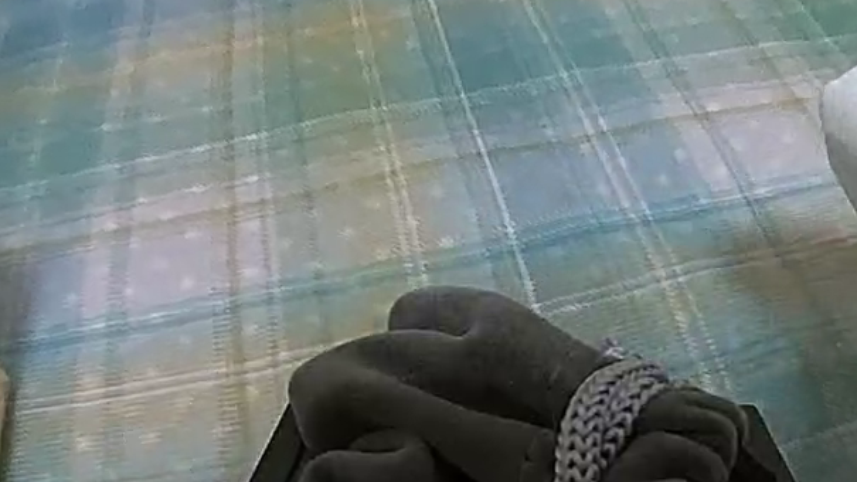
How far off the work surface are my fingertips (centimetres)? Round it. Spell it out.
Four centimetres.

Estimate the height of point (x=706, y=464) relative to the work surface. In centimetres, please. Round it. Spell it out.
Eight centimetres.

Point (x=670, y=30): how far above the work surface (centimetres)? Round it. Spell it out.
Zero centimetres.

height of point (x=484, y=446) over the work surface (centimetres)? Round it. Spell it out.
Eight centimetres.

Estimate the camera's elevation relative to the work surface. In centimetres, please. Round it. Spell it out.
Sixteen centimetres.

